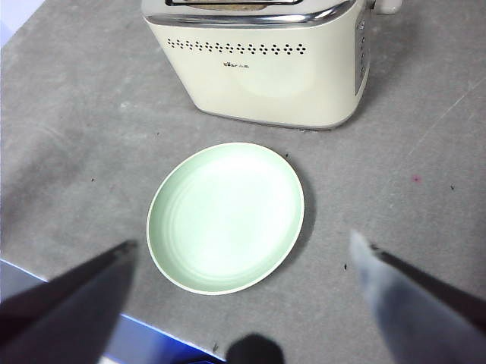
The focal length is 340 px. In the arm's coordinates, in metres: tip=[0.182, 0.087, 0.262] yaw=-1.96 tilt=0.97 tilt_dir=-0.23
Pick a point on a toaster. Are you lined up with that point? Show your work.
Toaster: at (279, 62)
Going straight down, the gripper lands at: (305, 344)
Error right in the picture ≈ 0.006 m, after correcting for the viewing angle (in raw pixels, the point is left of the landing spot)
Error up in the picture ≈ 0.253 m
Picture right, in the arm's axes = (cos(yaw), sin(yaw)) = (cos(-1.96), sin(-1.96)) = (-0.379, -0.925)
Picture up, in the arm's axes = (-sin(yaw), cos(yaw)) = (0.925, -0.379)
Move = error right · picture right + error up · picture up = 0.006 · (-0.379, -0.925) + 0.253 · (0.925, -0.379) = (0.232, -0.101) m
New position = tip + move = (0.182, 0.087) + (0.232, -0.101) = (0.414, -0.014) m
Distance to move = √(0.232² + (-0.101)²) = 0.253 m
Lined up (within 0.02 m)? 0.253 ≥ 0.02, so no
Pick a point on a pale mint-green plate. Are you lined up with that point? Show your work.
Pale mint-green plate: at (225, 219)
Going straight down, the gripper lands at: (305, 344)
Error right in the picture ≈ -0.087 m
Error up in the picture ≈ 0.146 m
Picture right, in the arm's axes = (cos(yaw), sin(yaw)) = (cos(-1.96), sin(-1.96)) = (-0.379, -0.925)
Picture up, in the arm's axes = (-sin(yaw), cos(yaw)) = (0.925, -0.379)
Move = error right · picture right + error up · picture up = -0.087 · (-0.379, -0.925) + 0.146 · (0.925, -0.379) = (0.168, 0.025) m
New position = tip + move = (0.182, 0.087) + (0.168, 0.025) = (0.350, 0.112) m
Distance to move = √(0.168² + 0.025²) = 0.170 m
Lined up (within 0.02 m)? 0.170 ≥ 0.02, so no
